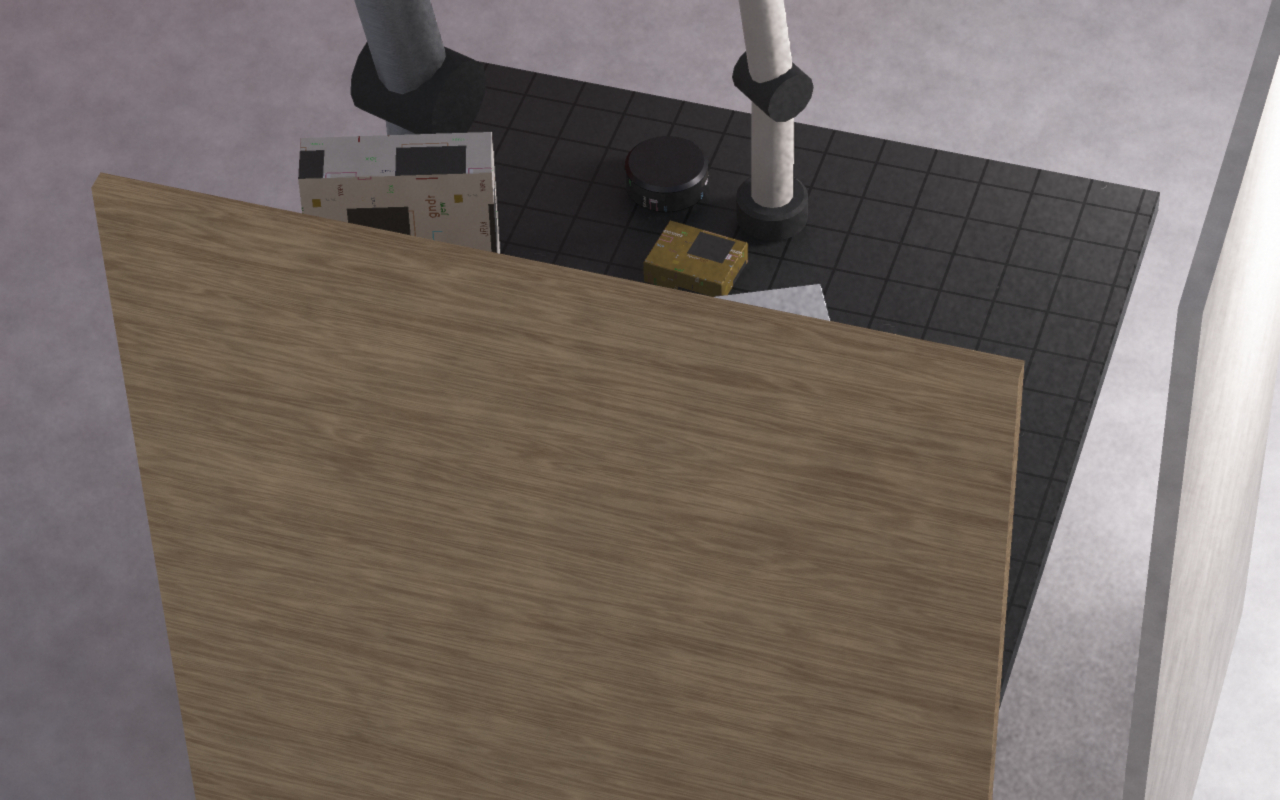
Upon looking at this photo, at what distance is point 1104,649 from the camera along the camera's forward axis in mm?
4238

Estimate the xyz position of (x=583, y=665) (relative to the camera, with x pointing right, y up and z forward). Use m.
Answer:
(-0.051, -0.241, 3.436)

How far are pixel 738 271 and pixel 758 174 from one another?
99 millimetres

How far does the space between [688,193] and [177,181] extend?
117.0 cm

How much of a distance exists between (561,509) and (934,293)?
2.038ft

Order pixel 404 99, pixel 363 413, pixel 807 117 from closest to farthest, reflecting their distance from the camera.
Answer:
1. pixel 363 413
2. pixel 404 99
3. pixel 807 117

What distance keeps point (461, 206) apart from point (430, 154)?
0.183 ft

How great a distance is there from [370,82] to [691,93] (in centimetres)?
127.5

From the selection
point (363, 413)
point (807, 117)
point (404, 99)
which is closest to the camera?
point (363, 413)

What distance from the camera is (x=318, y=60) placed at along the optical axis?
195.49 inches

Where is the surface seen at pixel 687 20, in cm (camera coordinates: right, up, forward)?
(6.3, 50.1, 500.6)

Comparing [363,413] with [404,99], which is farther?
[404,99]

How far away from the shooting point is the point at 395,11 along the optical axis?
355.7 cm

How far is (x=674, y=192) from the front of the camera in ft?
12.536

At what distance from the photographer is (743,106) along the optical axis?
4.885 meters

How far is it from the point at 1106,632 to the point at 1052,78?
942mm

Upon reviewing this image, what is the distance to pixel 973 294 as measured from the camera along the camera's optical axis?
12.315ft

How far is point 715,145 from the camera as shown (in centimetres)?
391.4

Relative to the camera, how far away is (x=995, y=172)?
3.876 metres

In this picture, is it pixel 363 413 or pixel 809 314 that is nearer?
pixel 363 413

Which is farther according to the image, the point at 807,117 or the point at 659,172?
the point at 807,117

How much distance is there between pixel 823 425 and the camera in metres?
3.113

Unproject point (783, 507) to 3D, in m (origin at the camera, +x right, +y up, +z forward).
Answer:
(0.121, -0.091, 3.200)
